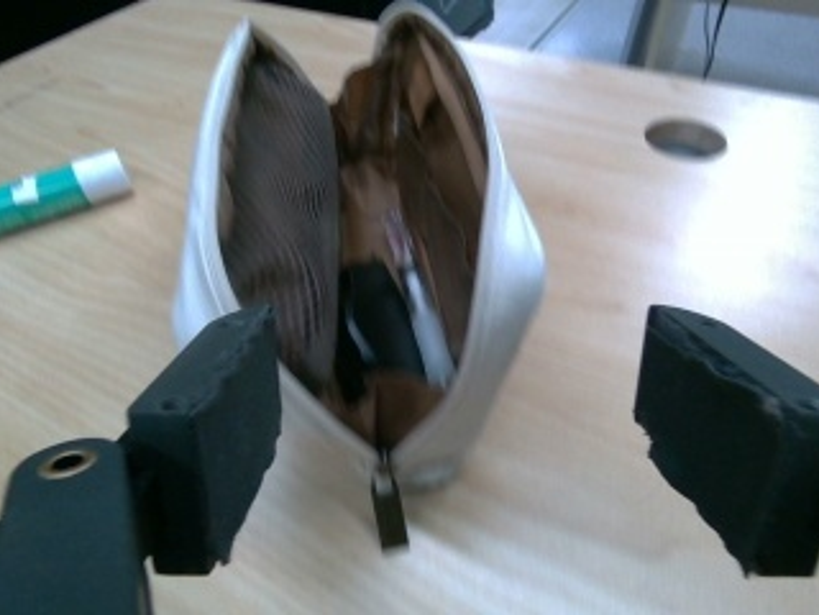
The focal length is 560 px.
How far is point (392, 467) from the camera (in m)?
0.191
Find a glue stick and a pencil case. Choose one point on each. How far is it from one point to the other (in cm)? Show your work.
Glue stick: at (49, 193), depth: about 31.5 cm
Pencil case: at (313, 208), depth: about 22.9 cm
Difference in the image plane: about 16.8 cm
Depth difference = 31.5 - 22.9 = 8.6 cm
Straight-line distance = sqrt(difference in the image plane^2 + depth difference^2) = sqrt(16.8^2 + 8.6^2) = 18.9 cm
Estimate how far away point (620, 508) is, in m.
0.198
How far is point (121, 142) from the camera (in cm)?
38.7
